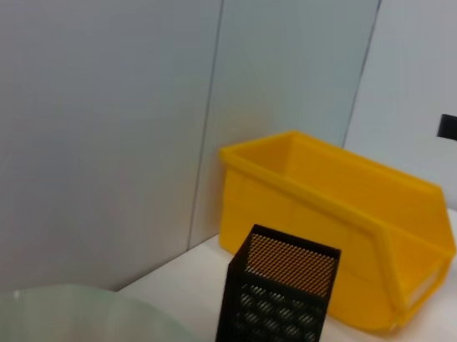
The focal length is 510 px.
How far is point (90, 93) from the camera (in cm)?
37.3
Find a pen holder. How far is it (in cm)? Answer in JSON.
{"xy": [281, 287], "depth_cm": 34.1}
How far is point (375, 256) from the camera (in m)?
0.438
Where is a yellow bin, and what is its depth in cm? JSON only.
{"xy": [335, 224], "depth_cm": 45.8}
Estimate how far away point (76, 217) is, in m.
0.404
